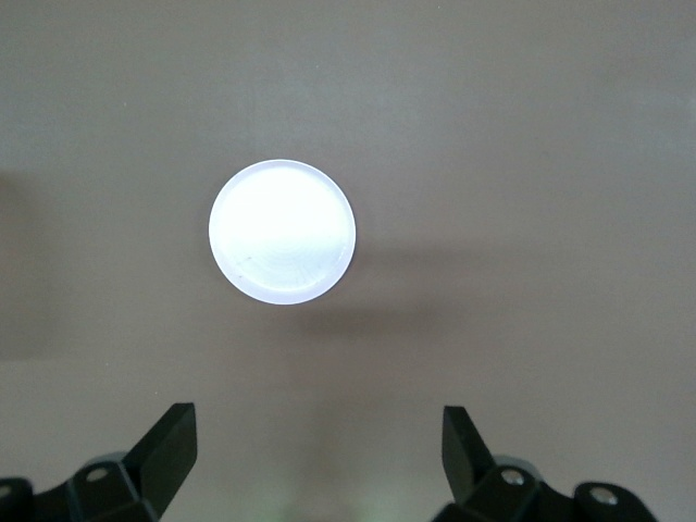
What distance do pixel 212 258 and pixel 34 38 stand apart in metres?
0.333

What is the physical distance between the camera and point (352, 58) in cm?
50.8

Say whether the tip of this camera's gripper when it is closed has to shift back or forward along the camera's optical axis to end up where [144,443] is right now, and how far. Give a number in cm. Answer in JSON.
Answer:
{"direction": "back", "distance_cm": 4.2}

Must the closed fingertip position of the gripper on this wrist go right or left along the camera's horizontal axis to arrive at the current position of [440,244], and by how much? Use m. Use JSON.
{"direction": "right", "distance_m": 0.129}

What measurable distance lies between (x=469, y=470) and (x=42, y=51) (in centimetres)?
64.1

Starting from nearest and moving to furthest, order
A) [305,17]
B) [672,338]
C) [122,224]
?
1. [305,17]
2. [122,224]
3. [672,338]

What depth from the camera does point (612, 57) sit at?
510 millimetres

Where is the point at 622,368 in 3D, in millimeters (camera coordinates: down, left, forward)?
(148, -383, 587)

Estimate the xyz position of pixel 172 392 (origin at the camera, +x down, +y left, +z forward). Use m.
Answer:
(0.182, 0.251, 0.590)

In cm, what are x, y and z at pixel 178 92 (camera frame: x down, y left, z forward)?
(-20.9, 21.1, 51.4)

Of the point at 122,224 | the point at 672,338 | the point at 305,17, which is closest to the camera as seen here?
the point at 305,17

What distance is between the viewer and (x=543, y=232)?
1.809 feet

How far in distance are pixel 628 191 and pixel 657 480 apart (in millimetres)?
433

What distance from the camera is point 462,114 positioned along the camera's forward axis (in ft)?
1.712

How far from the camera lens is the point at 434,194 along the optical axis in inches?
21.29

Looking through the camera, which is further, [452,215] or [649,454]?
[649,454]

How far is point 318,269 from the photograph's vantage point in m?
0.552

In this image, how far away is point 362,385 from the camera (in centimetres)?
59.0

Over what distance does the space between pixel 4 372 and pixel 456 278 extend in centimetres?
63.8

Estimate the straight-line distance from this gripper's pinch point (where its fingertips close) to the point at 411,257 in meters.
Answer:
0.408

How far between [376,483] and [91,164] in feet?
1.929

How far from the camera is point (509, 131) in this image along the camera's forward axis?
52.6 centimetres

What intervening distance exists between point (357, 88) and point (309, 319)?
302mm

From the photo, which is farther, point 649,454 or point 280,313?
point 649,454

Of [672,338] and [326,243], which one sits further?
[672,338]

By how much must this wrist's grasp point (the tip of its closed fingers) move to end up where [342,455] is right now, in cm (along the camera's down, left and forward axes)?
(22.0, 0.2, 44.6)

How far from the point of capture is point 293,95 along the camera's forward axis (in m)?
0.515
